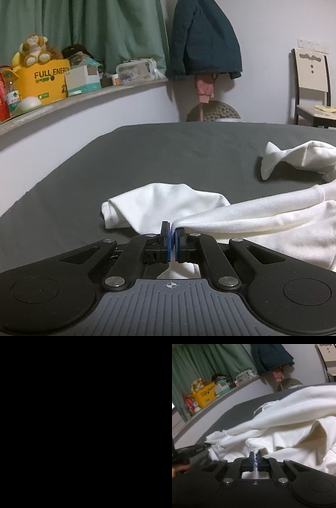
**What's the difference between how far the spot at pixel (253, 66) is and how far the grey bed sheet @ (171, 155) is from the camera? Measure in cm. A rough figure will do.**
98

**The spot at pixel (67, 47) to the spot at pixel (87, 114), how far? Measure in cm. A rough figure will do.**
95

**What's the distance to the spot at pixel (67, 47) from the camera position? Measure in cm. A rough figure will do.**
105

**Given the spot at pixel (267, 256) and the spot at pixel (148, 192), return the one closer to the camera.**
spot at pixel (267, 256)

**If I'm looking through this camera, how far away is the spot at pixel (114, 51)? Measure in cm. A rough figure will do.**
116

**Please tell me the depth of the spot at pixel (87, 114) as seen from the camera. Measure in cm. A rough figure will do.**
58

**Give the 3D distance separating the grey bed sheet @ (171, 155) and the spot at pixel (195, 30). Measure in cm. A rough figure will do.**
109

